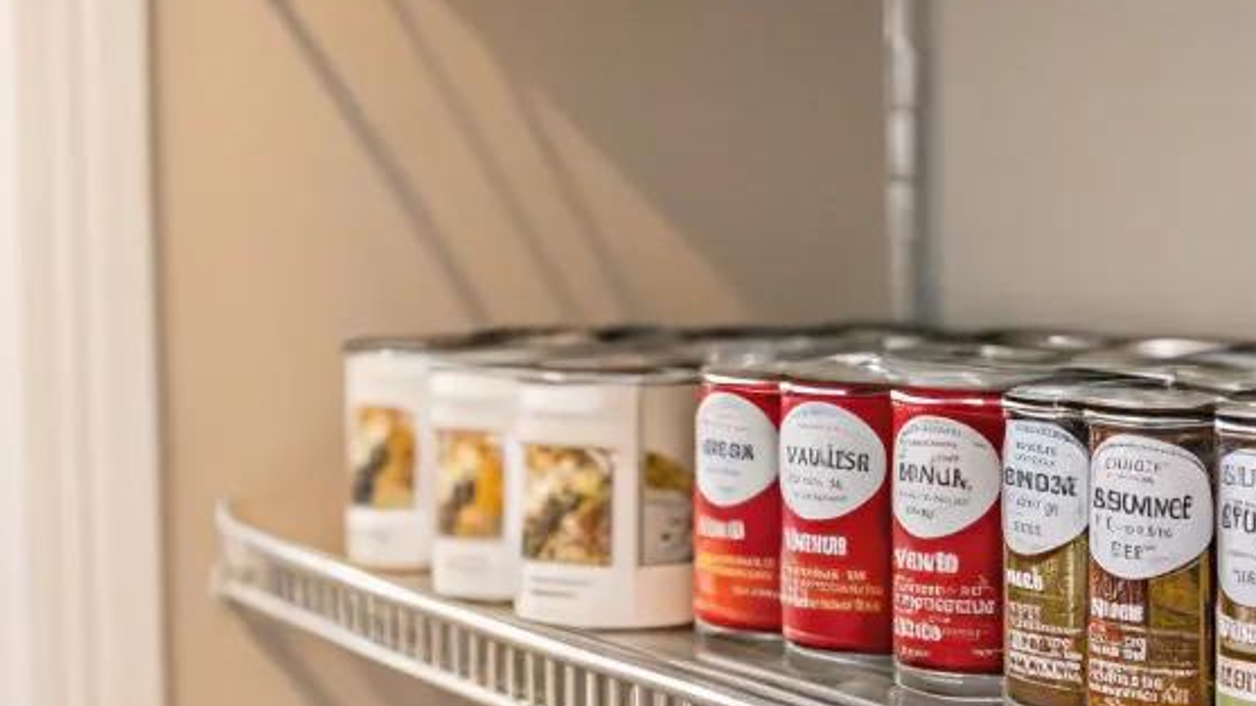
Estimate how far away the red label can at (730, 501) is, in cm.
102.7
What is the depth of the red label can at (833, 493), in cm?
96.8
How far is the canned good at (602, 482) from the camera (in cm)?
110.3
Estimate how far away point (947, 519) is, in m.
0.908
